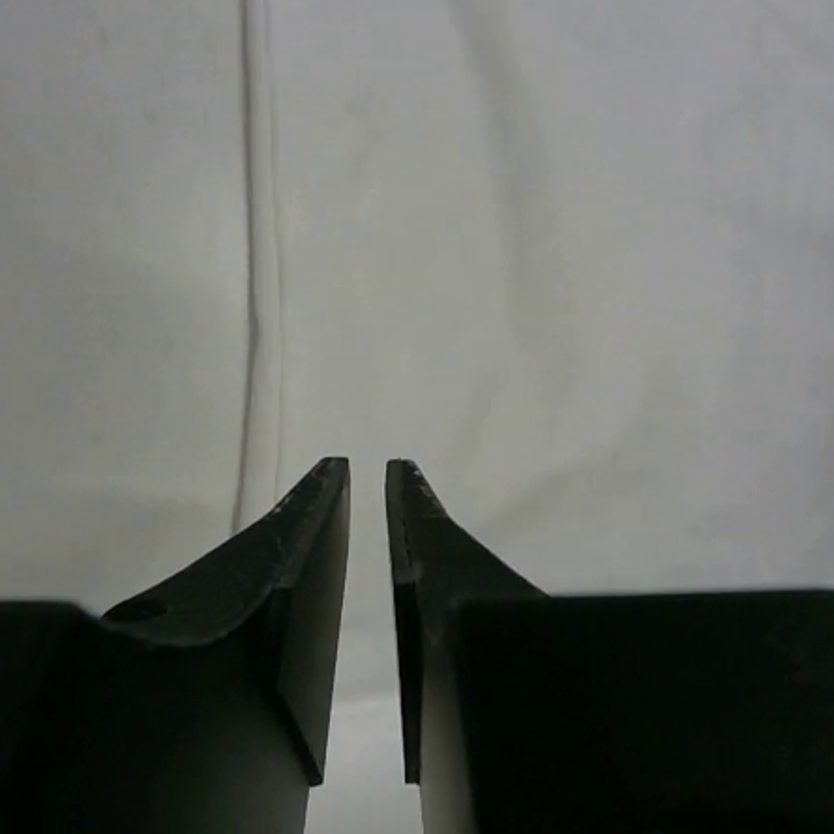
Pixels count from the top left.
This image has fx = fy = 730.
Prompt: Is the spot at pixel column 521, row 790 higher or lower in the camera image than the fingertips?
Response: lower

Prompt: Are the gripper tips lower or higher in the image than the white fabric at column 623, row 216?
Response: lower

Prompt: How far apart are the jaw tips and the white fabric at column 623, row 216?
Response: ~0.182m

